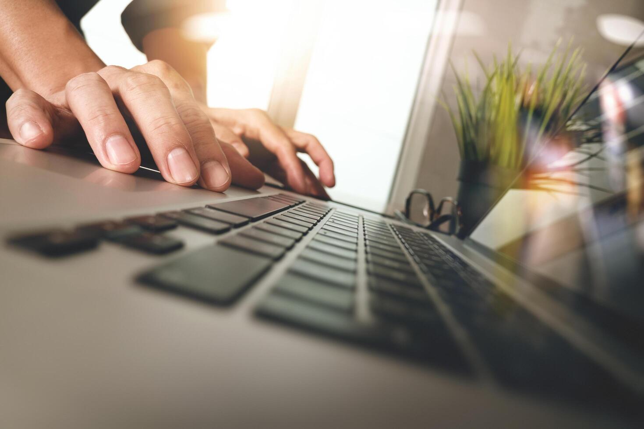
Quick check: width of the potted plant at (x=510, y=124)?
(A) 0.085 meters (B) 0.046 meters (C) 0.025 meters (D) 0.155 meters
(D)

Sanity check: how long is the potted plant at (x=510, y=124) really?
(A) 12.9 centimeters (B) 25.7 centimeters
(B)

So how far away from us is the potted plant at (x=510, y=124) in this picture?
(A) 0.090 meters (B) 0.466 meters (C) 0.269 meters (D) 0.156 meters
(B)

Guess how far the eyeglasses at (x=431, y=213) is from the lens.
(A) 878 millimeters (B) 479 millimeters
(B)

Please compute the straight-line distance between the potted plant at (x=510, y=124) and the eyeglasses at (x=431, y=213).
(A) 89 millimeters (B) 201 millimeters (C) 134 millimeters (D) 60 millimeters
(C)

